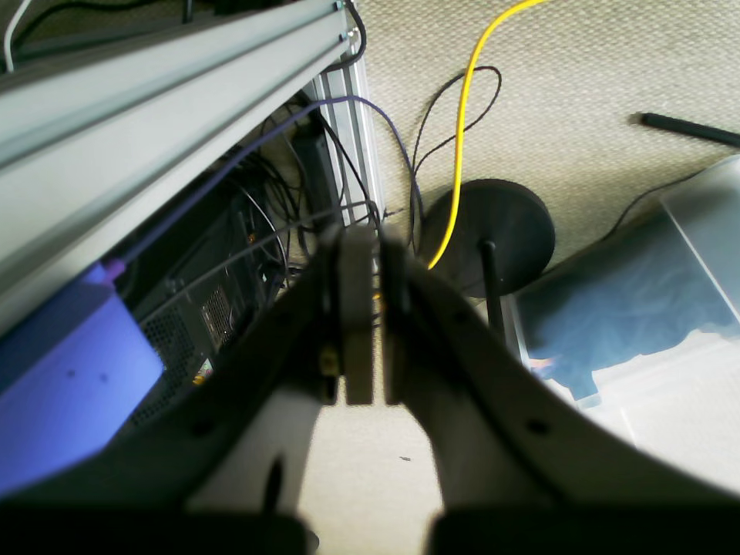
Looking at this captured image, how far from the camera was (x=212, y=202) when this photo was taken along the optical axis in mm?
592

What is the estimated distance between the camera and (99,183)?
16.5cm

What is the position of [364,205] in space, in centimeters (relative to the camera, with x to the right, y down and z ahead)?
(-0.9, -11.7, 68.7)

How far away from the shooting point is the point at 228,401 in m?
0.064

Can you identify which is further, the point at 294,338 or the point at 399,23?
the point at 399,23

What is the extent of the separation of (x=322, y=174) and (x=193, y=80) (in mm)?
431

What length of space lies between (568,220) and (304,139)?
17.03 inches

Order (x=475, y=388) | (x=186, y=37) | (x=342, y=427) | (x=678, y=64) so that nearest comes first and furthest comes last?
1. (x=475, y=388)
2. (x=186, y=37)
3. (x=678, y=64)
4. (x=342, y=427)

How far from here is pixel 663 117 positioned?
557 mm

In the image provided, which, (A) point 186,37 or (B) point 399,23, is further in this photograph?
(B) point 399,23

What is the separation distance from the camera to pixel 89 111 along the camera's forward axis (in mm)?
161

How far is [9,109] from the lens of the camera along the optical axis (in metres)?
0.132

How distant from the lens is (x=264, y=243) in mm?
691

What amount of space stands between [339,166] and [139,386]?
1.738ft

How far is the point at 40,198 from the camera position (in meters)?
0.141

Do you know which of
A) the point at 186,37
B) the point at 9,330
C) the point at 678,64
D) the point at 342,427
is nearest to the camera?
the point at 9,330

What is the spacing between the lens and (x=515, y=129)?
0.600m

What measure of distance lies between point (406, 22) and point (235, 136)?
39.1 centimetres

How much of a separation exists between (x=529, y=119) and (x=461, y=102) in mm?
197

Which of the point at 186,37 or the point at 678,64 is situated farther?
the point at 678,64

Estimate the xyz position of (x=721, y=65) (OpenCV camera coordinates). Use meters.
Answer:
(0.435, -0.261, 0.514)

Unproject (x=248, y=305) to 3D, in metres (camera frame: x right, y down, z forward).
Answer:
(-0.196, 0.045, 0.684)

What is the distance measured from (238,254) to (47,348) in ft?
1.718
